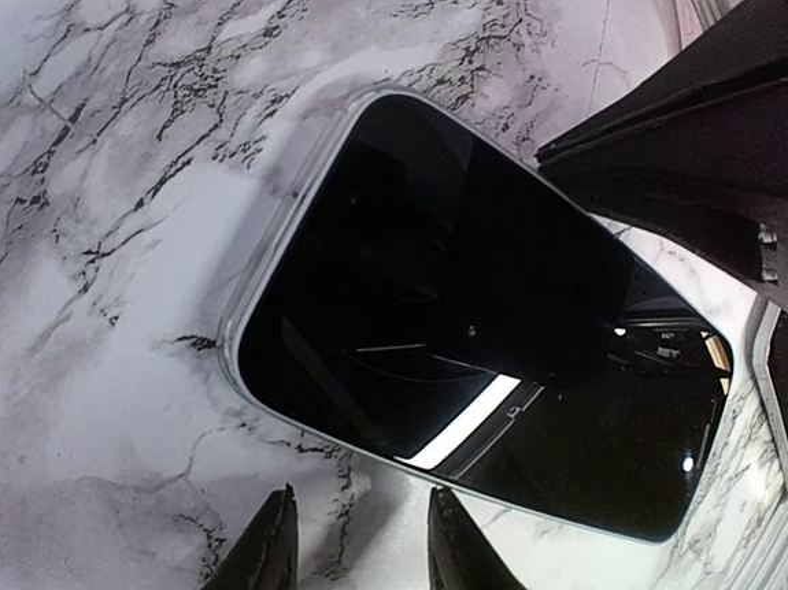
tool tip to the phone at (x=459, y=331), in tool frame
right by 0.8 inches, up by 1.4 inches, forward by 0.8 inches
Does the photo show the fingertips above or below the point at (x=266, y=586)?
above
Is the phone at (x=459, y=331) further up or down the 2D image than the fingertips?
up
